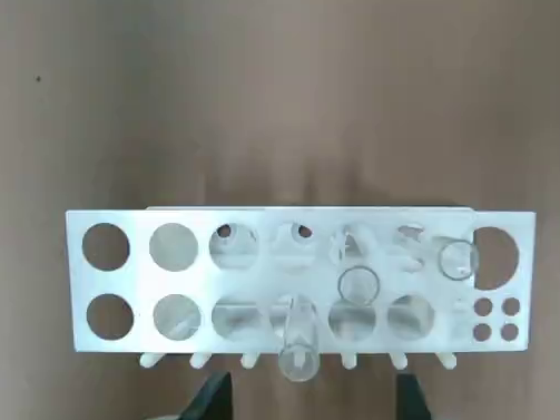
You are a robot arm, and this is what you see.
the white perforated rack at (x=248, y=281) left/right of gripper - Left
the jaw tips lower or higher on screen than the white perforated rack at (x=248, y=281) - Lower
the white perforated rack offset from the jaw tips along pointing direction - 0.052m
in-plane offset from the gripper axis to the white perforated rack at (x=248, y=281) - 0.035m to the left; 0.030m up
